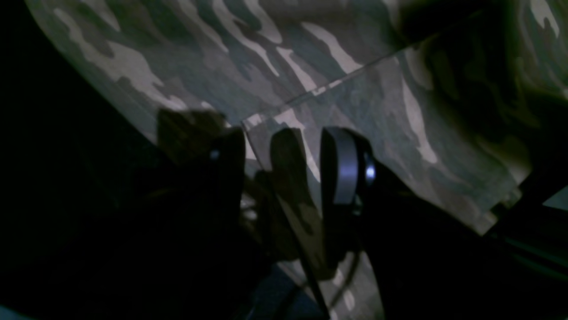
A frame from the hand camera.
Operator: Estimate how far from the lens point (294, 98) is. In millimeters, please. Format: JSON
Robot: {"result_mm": 159}
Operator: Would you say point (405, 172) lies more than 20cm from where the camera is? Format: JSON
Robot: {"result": false}
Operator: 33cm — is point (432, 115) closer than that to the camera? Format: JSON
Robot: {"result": true}
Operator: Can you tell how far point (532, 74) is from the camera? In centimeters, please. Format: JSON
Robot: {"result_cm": 15.8}
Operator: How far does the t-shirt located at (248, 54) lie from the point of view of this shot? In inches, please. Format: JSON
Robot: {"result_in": 6.2}
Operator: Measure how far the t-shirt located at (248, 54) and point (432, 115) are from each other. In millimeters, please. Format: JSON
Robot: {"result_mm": 128}
